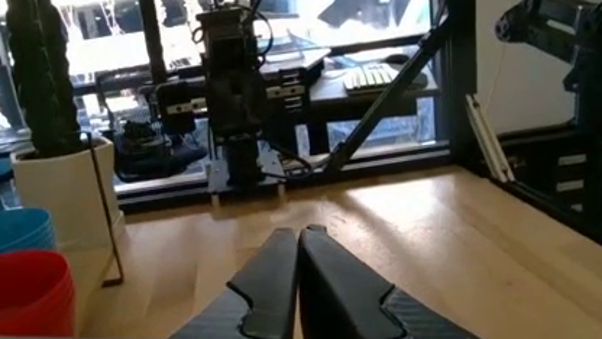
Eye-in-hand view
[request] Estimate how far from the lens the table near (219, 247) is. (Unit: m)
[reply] 0.61
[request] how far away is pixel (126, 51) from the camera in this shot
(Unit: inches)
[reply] 126
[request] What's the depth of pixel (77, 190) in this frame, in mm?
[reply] 566
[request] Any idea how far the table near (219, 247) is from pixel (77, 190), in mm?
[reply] 196
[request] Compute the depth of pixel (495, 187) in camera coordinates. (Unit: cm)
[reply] 72
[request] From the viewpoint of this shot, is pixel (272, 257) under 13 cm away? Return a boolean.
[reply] True
